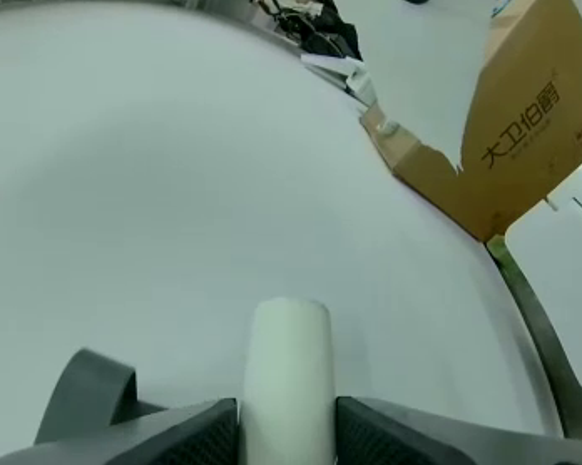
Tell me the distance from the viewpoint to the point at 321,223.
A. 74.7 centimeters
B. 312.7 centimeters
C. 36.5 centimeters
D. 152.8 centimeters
C
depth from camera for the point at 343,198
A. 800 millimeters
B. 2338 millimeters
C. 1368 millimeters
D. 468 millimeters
D
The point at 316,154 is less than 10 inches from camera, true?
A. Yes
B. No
B
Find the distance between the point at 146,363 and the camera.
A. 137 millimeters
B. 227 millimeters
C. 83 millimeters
A
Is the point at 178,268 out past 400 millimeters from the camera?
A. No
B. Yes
A
